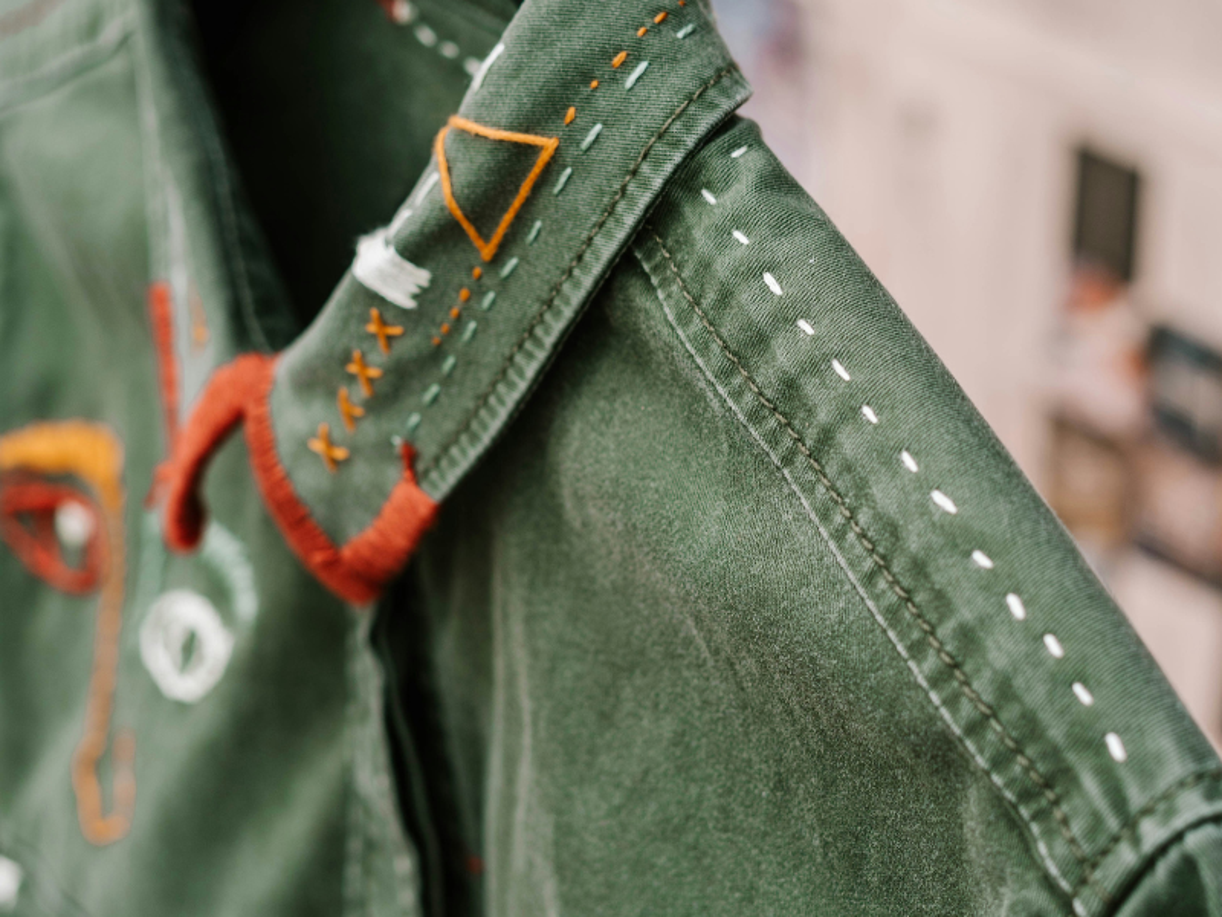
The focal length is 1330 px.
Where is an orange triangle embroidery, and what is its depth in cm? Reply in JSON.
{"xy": [521, 191], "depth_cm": 22.9}
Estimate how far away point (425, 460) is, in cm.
25.4
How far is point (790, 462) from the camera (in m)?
0.216
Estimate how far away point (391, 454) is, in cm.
25.9
